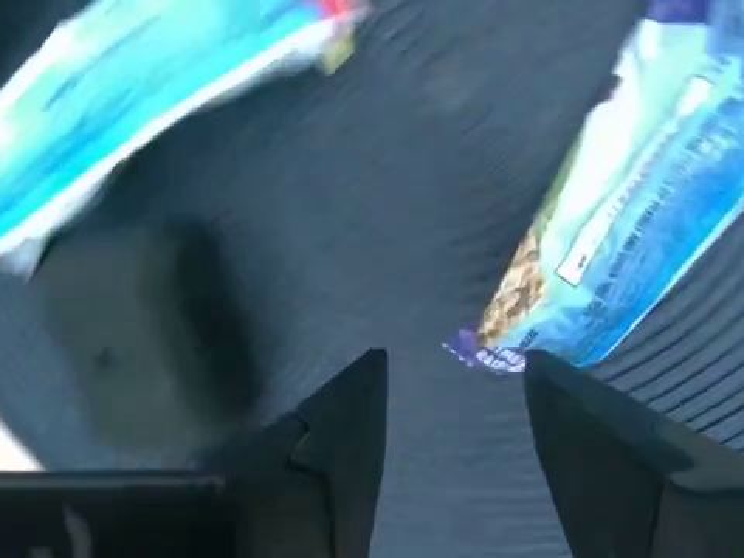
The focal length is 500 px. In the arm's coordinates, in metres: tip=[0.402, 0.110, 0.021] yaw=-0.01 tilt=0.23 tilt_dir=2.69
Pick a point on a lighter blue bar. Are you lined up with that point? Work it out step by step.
Lighter blue bar: pixel (130, 107)
Spot straight below the gripper: (471, 323)
Offset right in the image ≈ -0.076 m
Offset up in the image ≈ 0.055 m
Image right, in the arm's axes = (cos(yaw), sin(yaw)) = (cos(-0.01), sin(-0.01)) = (1.000, -0.010)
Image up, in the arm's axes = (-sin(yaw), cos(yaw)) = (0.010, 1.000)
Move = offset right · image right + offset up · image up = -0.076 · (1.000, -0.010) + 0.055 · (0.010, 1.000) = (-0.075, 0.056) m
Target = tip + move = (0.402, 0.110) + (-0.075, 0.056) = (0.327, 0.166) m
Distance to move = √((-0.075)² + 0.056²) = 0.094 m
Lined up (within 0.02 m)? 0.094 ≥ 0.02, so no
